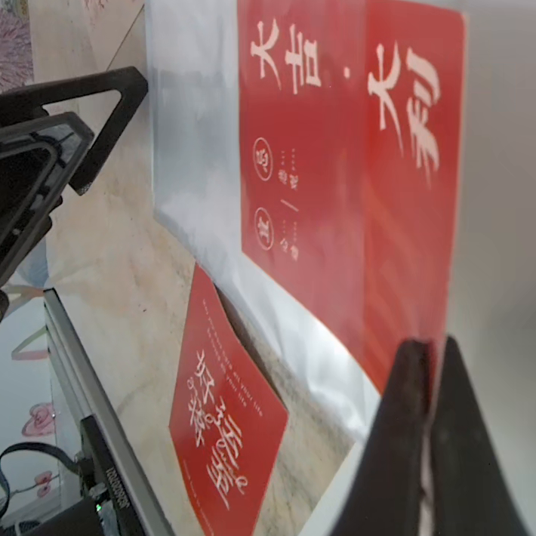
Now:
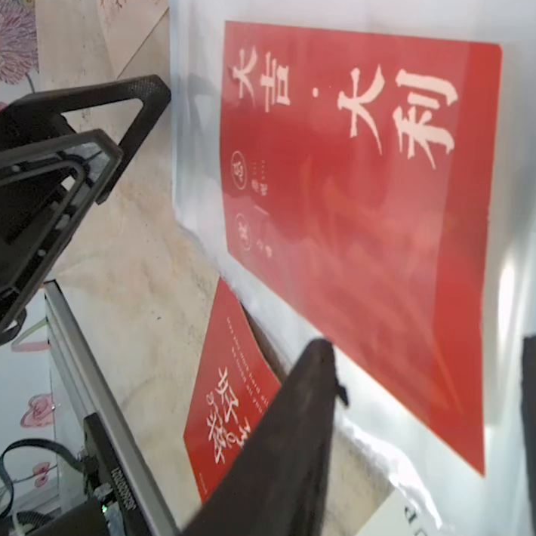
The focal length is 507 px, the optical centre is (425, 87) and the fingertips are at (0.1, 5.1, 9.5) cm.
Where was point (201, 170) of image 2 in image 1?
[174, 157]
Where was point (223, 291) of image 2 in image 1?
[199, 274]
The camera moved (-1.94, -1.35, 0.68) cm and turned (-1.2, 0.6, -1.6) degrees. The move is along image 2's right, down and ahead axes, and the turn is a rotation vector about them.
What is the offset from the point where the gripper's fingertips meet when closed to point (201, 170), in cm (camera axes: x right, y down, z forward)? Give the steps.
Same point in image 1: (174, 157)
Lens distortion: small
Corrected for the turn = (174, 157) rotated by (1.2, -0.6, 1.6) degrees = (166, 139)
Disparity in x = 166 - 201 = -35 px
Pixels from centre = 166 - 425 = -259 px
Depth = (focal length * move right - pixels from centre * move ahead) / disparity = (507 * (-1.94) - (-259) * 0.68) / (-35) = (-983.58 - (-176.12)) / (-35) = -807.46 / (-35) = 23.1 cm
Right of the camera ~ -10.2 cm
Down from the camera ~ 3.6 cm
Offset = (right, down, depth) - fingertips = (-10.2, 3.6, 23.1) - (0.1, 5.1, 9.5) = (-10.3, -1.5, 13.6) cm
Would closing now pinch that exact spot? no
